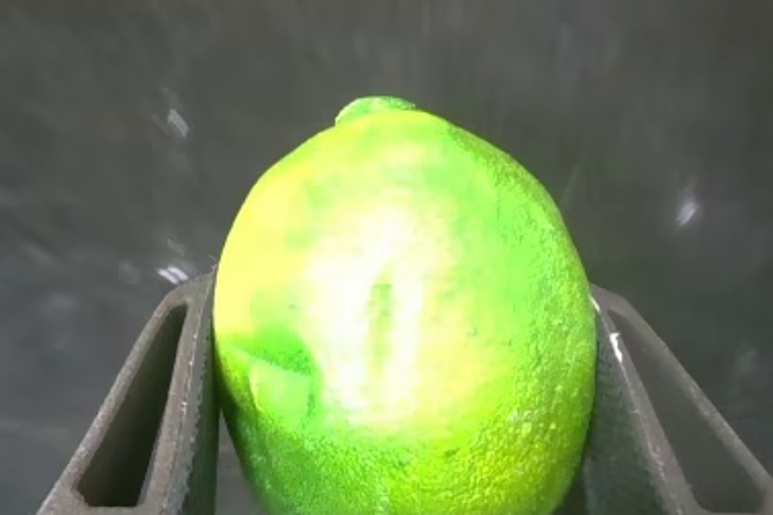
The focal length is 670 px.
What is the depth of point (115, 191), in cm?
15.9
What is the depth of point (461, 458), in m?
0.09
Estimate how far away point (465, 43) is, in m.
0.15
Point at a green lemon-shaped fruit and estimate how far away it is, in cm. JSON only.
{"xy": [403, 311], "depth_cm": 8.5}
